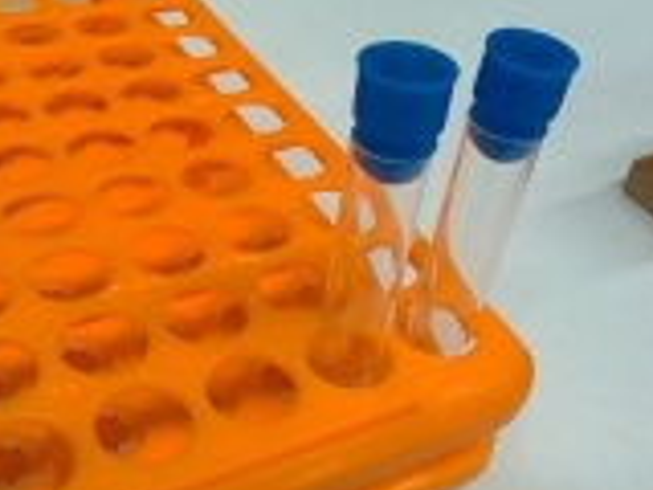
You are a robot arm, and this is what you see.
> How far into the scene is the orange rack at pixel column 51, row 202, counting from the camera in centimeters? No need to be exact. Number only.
21
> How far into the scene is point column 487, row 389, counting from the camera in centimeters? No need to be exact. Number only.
19
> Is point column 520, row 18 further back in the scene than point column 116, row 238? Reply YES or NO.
YES
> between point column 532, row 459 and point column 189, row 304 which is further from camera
point column 532, row 459
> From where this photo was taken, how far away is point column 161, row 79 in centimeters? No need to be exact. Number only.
26
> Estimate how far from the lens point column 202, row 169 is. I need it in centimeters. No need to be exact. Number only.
23
